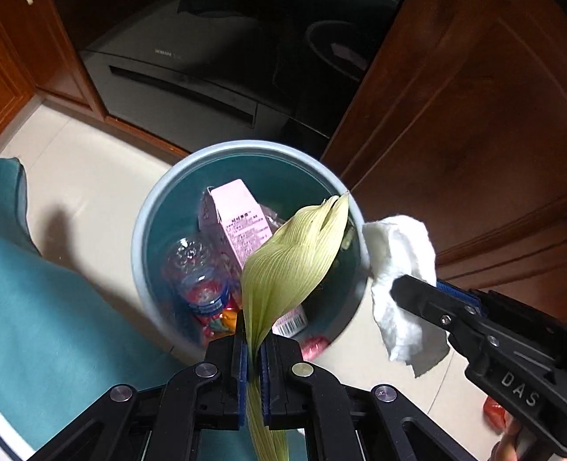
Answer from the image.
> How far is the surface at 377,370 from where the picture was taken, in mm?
640 mm.
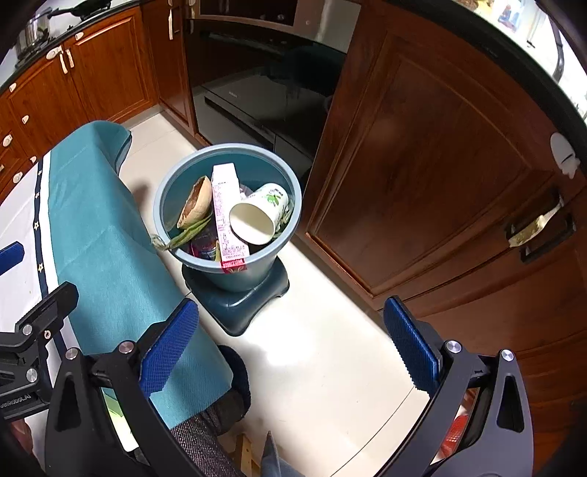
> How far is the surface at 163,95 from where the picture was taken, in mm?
858 mm.
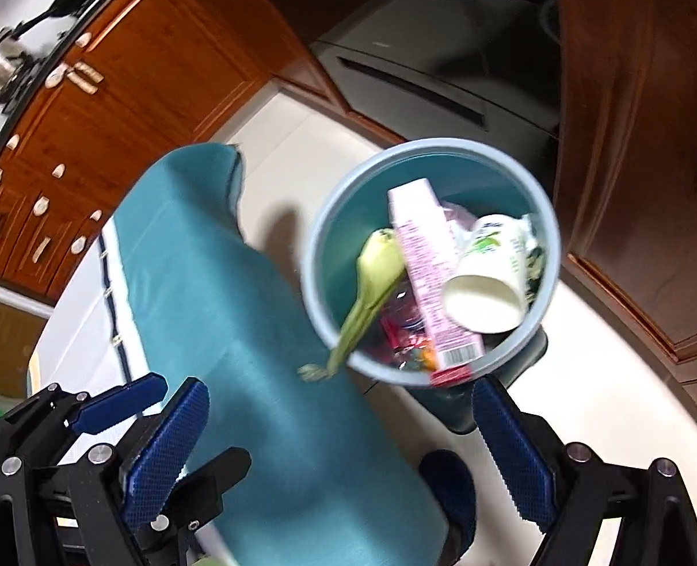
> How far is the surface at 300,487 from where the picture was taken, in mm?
213 mm.
